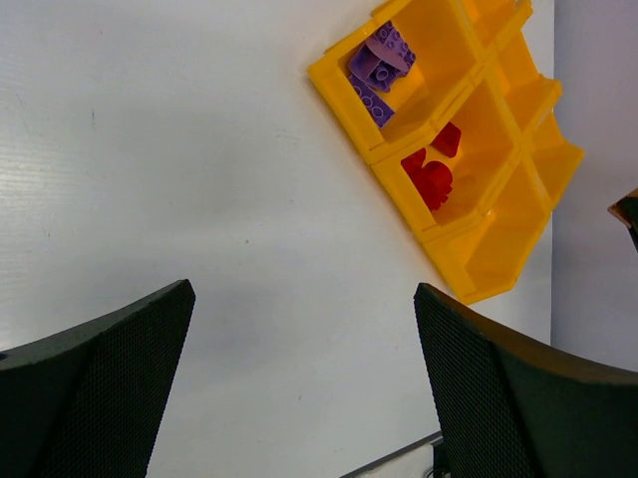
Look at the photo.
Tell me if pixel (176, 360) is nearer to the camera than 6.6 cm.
no
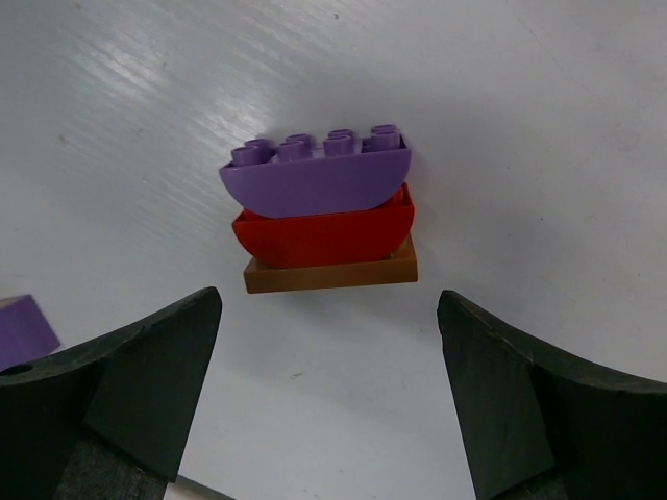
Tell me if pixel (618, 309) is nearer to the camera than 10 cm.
no
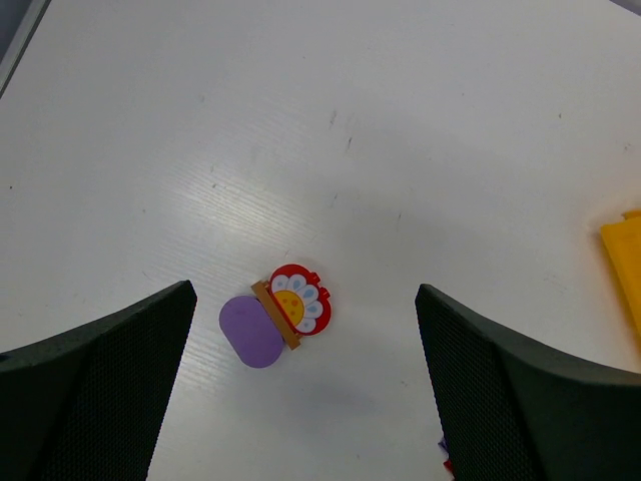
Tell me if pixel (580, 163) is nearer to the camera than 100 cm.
yes
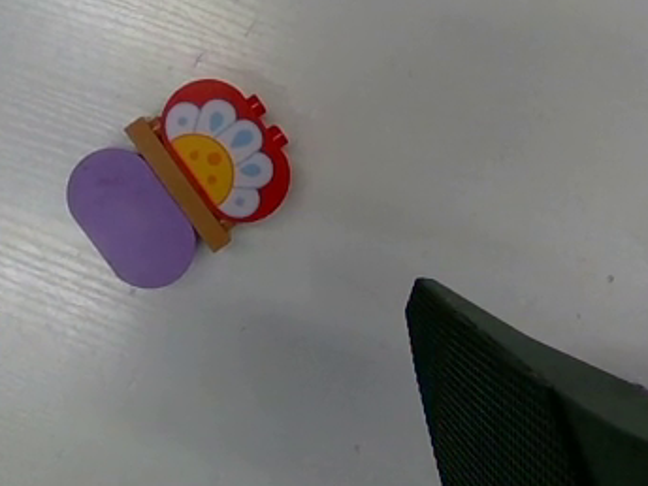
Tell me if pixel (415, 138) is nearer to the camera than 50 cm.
yes
